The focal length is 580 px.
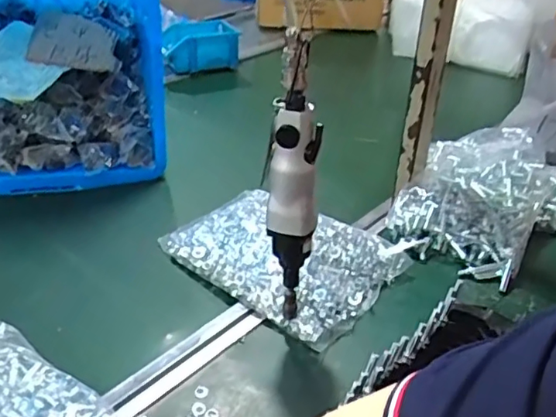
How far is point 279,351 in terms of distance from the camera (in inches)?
25.60

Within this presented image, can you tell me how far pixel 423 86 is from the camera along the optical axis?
0.736 metres

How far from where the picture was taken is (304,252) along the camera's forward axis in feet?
1.976

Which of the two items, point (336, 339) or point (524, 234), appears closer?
point (336, 339)

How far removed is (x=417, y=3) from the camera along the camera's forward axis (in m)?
1.610

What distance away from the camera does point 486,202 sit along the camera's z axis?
32.07 inches

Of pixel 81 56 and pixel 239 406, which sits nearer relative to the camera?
pixel 239 406

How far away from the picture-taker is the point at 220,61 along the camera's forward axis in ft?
4.445

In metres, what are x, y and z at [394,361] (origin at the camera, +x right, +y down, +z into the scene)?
(0.117, 0.154, 0.585)

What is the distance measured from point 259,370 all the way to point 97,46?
0.610m

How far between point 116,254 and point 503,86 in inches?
47.43

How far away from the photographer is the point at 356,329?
0.681 m

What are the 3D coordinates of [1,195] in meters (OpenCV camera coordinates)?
(-0.417, -0.020, 0.882)

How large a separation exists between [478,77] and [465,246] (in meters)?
0.900

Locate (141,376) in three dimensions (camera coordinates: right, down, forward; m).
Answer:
(-0.141, 0.173, 0.602)

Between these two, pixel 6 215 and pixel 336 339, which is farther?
pixel 6 215

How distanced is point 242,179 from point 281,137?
0.855m

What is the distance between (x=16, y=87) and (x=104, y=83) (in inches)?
5.31

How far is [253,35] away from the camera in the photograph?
1.755 m

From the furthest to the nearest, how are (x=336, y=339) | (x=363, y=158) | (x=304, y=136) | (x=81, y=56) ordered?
1. (x=363, y=158)
2. (x=81, y=56)
3. (x=336, y=339)
4. (x=304, y=136)

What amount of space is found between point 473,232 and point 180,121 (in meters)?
0.719

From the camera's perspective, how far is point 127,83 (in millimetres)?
964

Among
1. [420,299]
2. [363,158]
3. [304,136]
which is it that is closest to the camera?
[304,136]
